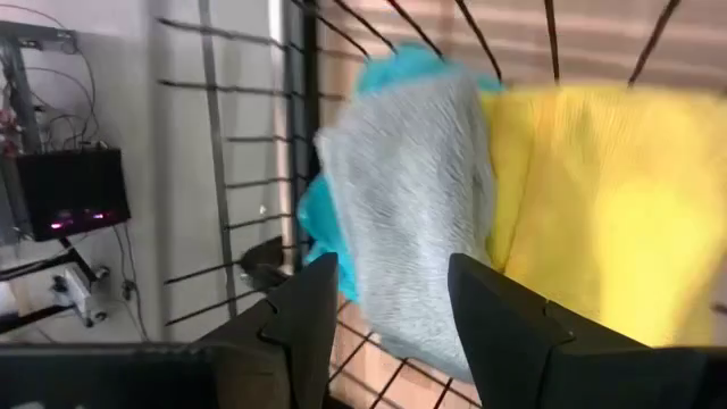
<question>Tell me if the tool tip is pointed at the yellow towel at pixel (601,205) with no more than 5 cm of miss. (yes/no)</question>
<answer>no</answer>
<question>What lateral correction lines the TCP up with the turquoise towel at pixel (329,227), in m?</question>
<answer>left: 0.033</answer>
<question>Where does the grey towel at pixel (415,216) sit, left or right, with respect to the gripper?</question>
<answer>right</answer>
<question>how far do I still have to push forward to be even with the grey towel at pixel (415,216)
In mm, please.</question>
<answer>60</answer>
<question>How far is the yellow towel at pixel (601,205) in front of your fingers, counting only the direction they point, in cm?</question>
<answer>5.3</answer>
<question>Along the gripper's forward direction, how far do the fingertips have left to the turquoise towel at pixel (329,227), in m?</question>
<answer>0.112</answer>
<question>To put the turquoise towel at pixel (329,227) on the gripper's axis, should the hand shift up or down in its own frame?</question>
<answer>down</answer>
